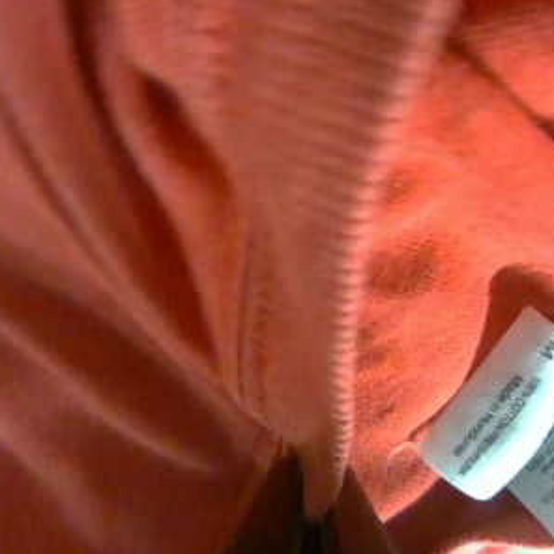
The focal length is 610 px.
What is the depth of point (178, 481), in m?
0.104
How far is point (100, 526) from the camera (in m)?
0.106
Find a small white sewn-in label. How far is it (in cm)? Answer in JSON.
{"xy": [493, 425], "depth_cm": 10.5}
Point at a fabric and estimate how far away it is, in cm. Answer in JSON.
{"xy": [186, 191], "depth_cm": 8.2}
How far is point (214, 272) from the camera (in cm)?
8.6
